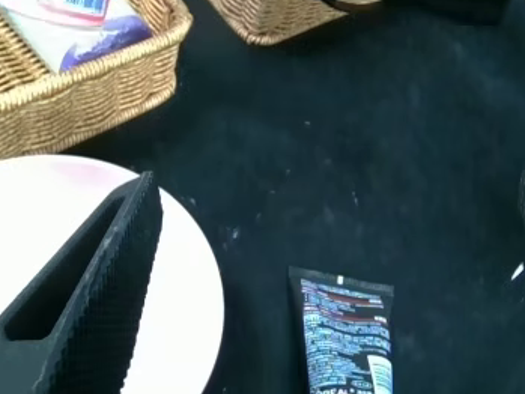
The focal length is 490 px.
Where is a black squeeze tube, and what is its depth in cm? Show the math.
Location: (342, 304)
Endpoints: (306, 364), (390, 364)
Apparent size = 390 - 306 = 84 px
True size ~ 5.1 cm
Distance from the camera = focal length * true size / apparent size = 490 * 5.1 / 84 = 29.8 cm
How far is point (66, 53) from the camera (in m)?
0.28
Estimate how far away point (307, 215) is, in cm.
34.6
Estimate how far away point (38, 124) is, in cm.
27.3
